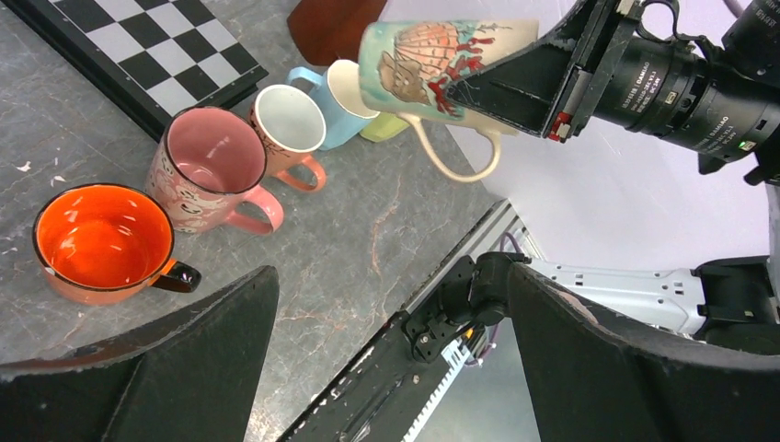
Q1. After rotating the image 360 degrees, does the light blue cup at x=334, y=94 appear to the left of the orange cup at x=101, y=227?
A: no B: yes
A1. A

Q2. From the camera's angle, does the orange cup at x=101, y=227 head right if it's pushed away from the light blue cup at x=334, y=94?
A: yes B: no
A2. B

